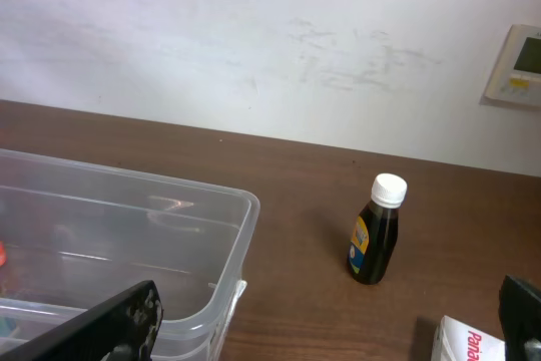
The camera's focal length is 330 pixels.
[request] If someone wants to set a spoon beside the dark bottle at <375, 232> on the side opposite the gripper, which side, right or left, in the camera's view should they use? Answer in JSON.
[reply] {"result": "right"}
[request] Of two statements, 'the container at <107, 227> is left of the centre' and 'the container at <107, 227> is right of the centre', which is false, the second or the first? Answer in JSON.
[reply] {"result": "the second"}
